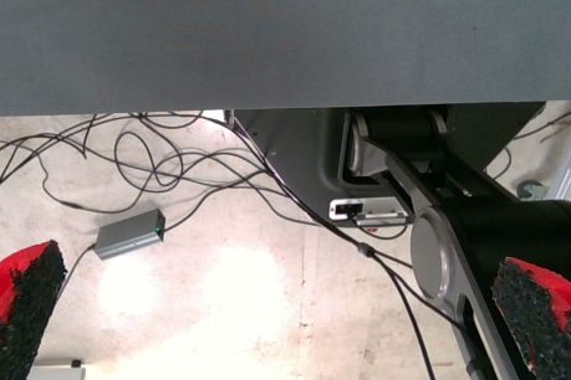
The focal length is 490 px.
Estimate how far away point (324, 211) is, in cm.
105.9
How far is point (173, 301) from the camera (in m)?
1.73
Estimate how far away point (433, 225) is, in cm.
56.1
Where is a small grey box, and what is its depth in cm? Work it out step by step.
Location: (132, 234)
Edges: (94, 246), (164, 223)
Size in pixels = √((164 - 94)² + (246 - 223)²) = 74 px
True size ≈ 22.4 cm
Distance = focal length × true size / size in pixels = 490 × 22.4 / 74 = 148.3 cm
